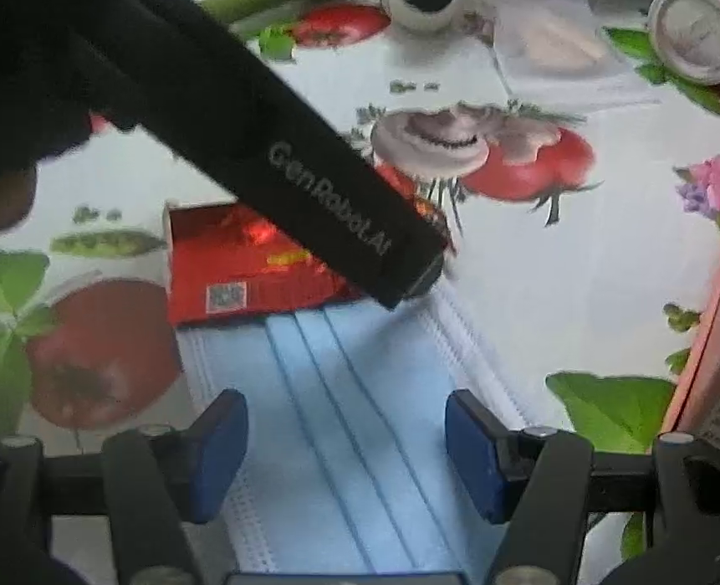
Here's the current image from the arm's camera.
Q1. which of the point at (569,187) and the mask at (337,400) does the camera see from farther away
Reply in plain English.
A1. Comparing how far the point at (569,187) and the mask at (337,400) are from the camera, the farther is the point at (569,187).

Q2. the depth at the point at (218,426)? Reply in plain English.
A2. The point at (218,426) appears at a camera distance of 11.5 cm.

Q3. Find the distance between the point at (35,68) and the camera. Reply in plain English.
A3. The point at (35,68) appears at a camera distance of 8.7 cm.

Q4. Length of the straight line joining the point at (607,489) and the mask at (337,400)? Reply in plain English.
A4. Measured point to point, the point at (607,489) and the mask at (337,400) are 10.9 cm apart.

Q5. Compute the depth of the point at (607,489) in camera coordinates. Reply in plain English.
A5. The z-distance from the camera to the point at (607,489) is 8.9 cm.

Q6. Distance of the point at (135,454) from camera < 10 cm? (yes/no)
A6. yes

